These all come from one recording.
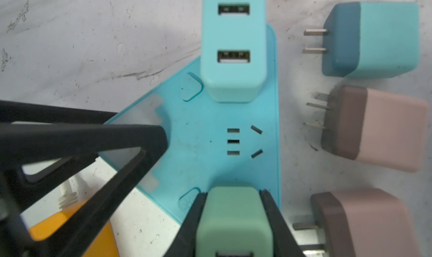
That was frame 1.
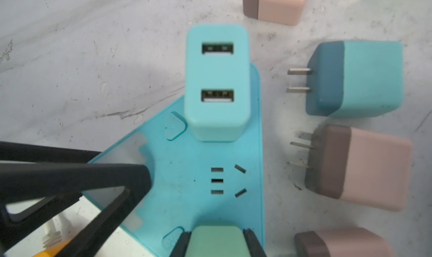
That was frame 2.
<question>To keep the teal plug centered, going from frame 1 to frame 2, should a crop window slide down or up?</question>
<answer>down</answer>
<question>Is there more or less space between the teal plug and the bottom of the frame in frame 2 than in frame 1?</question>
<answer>less</answer>
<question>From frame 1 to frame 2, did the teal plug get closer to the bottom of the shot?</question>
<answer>yes</answer>
